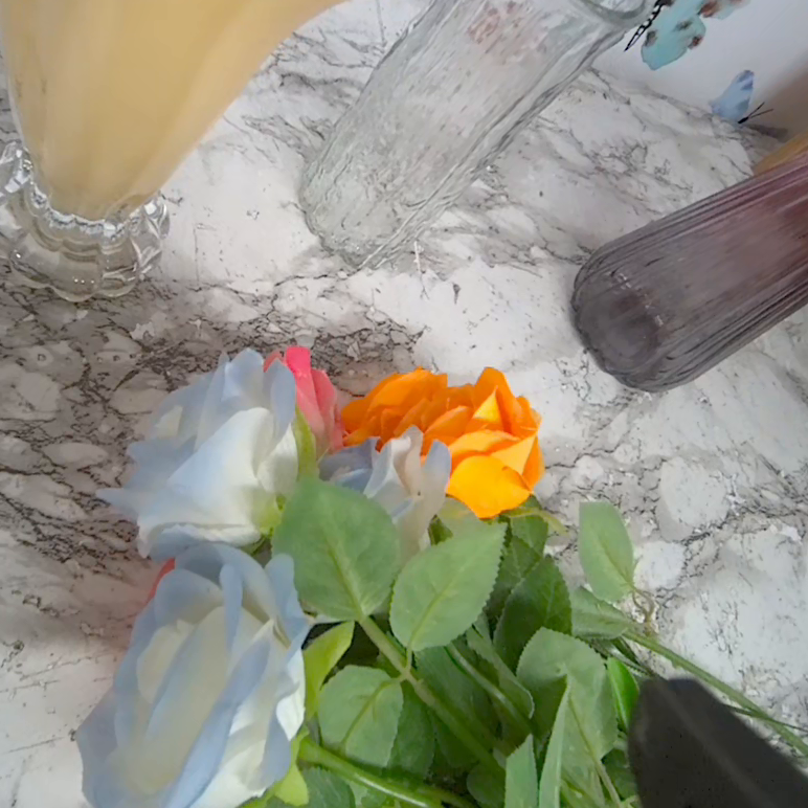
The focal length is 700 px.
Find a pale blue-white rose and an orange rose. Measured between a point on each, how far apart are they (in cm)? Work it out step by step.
Pale blue-white rose: pixel (197, 718), depth ≈ 17.6 cm
Orange rose: pixel (483, 421), depth ≈ 29.4 cm
Offset across the image ≈ 11.5 cm
Depth offset = 29.4 - 17.6 = 11.8 cm
Distance = √(offset across the image² + depth offset²) = √(11.5² + 11.8²) = 16.5 cm
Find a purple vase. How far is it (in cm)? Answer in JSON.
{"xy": [720, 268], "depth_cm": 40.0}
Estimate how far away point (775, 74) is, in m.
0.69
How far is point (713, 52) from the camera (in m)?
0.66
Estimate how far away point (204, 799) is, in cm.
17.5
